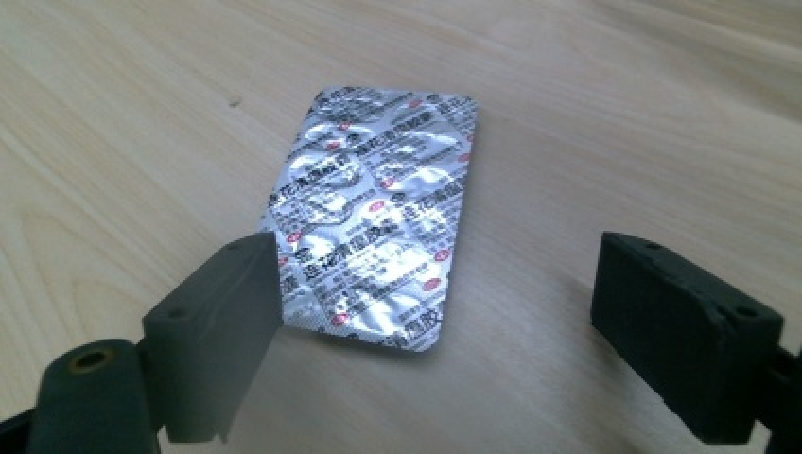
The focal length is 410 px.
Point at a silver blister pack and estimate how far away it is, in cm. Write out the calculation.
Position in the image: (360, 216)
Edge pixels: (270, 194), (457, 226)
Size in pixels = √((457 − 270)² + (226 − 194)²) = 190 px
Real size ≈ 5.8 cm
Distance = focal length × real size / size in pixels = 410 × 5.8 / 190 = 12.5 cm
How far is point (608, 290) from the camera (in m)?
0.084
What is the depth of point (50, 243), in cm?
14.1
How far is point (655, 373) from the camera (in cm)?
7.2
